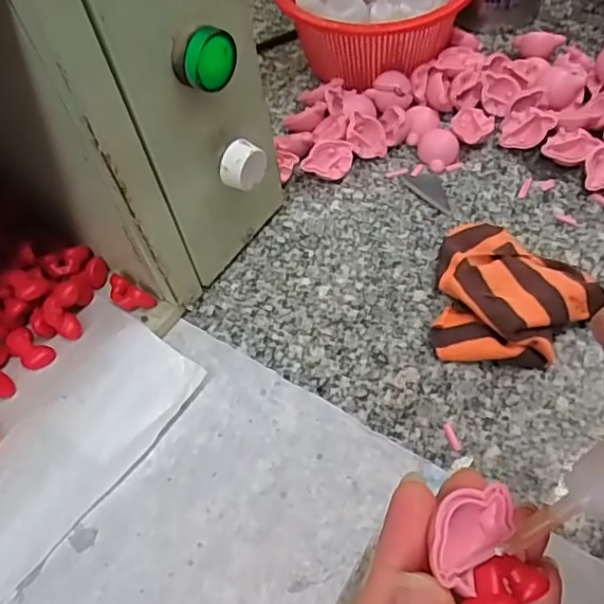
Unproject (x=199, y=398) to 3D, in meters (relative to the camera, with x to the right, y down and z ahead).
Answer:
(-0.056, 0.053, 0.344)

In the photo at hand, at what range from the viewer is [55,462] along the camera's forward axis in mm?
318

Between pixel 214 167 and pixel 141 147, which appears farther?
pixel 214 167

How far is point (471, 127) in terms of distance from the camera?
17.07 inches

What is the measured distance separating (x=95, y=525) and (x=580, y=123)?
383 millimetres

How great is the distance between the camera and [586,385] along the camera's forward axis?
32.6 centimetres

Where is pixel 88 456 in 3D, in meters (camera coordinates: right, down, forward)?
(-0.108, 0.078, 0.322)

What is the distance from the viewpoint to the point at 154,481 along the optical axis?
32.1 cm

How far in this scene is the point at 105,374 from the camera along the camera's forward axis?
0.340 meters

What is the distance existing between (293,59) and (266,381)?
30.2cm

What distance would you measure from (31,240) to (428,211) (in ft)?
0.825

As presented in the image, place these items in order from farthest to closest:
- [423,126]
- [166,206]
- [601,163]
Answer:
[423,126] > [601,163] > [166,206]

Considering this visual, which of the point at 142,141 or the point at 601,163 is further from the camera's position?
the point at 601,163

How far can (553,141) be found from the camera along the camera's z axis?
0.417 meters

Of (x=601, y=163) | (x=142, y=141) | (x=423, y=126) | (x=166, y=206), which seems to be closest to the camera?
(x=142, y=141)

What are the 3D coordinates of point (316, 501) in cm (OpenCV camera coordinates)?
(0.7, 9.8, 30.6)

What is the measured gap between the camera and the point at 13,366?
34.9 centimetres

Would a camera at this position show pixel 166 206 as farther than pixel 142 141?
Yes

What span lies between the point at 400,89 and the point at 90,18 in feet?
0.845

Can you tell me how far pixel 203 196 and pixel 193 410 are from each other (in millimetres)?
118

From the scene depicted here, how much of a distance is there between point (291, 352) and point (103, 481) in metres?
0.118

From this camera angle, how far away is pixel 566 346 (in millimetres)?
341

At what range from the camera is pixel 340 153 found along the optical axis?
42.8 cm
